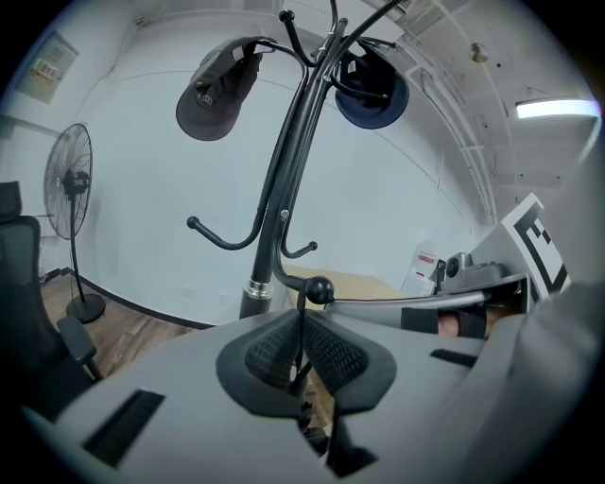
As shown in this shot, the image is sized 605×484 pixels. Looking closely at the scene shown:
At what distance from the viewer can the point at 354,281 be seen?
51.03 inches

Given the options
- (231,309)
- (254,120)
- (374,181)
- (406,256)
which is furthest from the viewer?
(406,256)

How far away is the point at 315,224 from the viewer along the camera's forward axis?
1196mm

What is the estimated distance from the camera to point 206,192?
2.845 feet

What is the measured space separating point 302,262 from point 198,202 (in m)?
0.937

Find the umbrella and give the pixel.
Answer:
(316, 440)

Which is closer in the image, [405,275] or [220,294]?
[220,294]

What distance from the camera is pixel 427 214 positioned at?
1.738 metres

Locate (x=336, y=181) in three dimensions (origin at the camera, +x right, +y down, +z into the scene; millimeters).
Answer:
(300, -524, 1191)

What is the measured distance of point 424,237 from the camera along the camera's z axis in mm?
1797

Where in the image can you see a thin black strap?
(300, 326)

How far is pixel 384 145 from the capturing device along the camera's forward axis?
1.297 m

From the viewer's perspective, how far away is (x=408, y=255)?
172.1 centimetres

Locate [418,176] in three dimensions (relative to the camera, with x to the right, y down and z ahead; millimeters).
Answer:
(1592, -893, 1546)

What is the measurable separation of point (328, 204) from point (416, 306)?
1208 mm

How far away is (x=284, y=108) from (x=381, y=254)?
5.732 feet

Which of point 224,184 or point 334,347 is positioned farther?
point 224,184

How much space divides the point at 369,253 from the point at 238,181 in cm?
140.1

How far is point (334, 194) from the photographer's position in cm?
120.4
